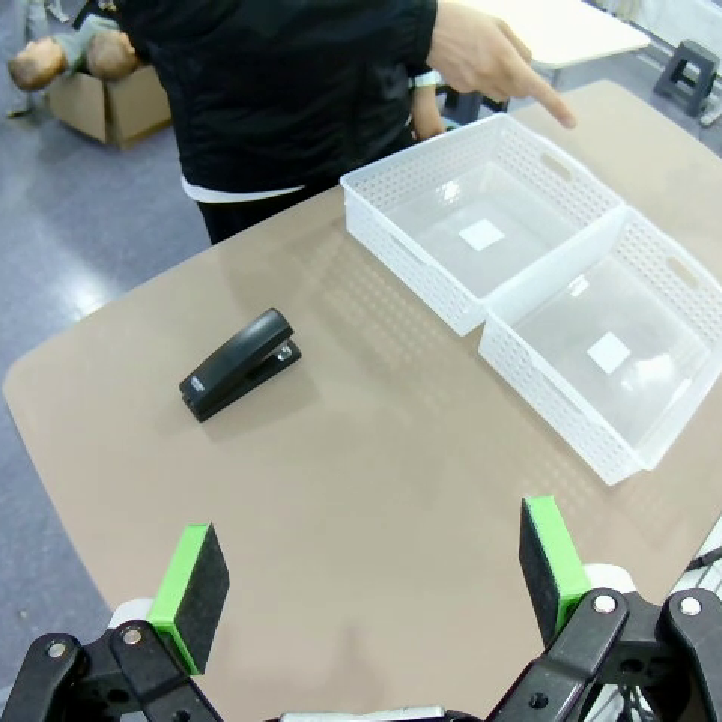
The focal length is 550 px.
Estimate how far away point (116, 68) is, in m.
1.744
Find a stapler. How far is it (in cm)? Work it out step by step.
Pixel: (239, 367)
Edge pixels: (186, 406), (291, 328)
Span in pixels = √((291 − 186)² + (406 − 328)²) = 131 px
Actual span ≈ 11.6 cm
Distance from the camera = focal length × actual span ÷ span in pixels = 550 × 11.6 ÷ 131 = 48.7 cm
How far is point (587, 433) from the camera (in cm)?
46.0
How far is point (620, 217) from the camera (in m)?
0.587
